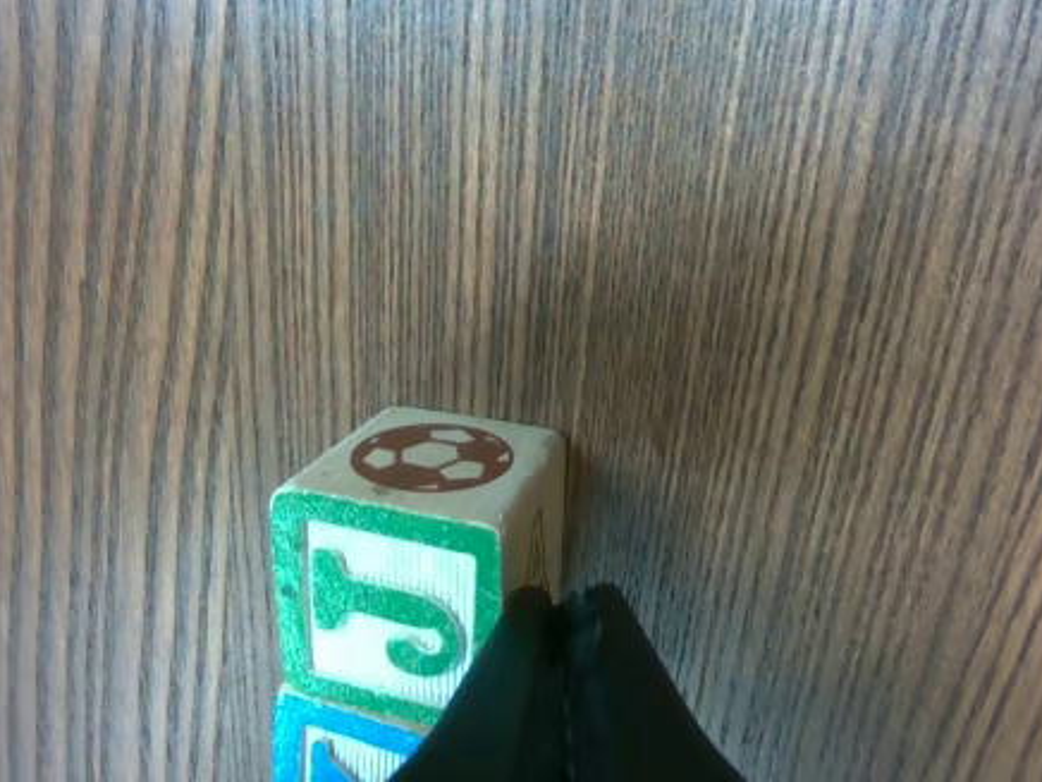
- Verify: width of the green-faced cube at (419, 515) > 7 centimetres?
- No.
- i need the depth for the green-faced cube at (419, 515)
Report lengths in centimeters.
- It's about 8.8 centimetres away.
